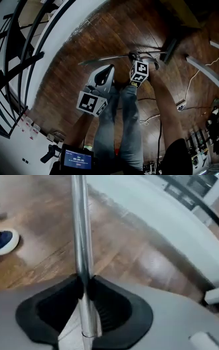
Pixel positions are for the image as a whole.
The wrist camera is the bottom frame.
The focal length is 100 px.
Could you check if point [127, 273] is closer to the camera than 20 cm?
no
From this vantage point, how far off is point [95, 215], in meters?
0.432 m
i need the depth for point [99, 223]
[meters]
0.422 m
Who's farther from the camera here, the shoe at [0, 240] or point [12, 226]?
point [12, 226]
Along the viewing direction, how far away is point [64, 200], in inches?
16.5 in
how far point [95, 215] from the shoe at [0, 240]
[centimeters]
43.9 cm
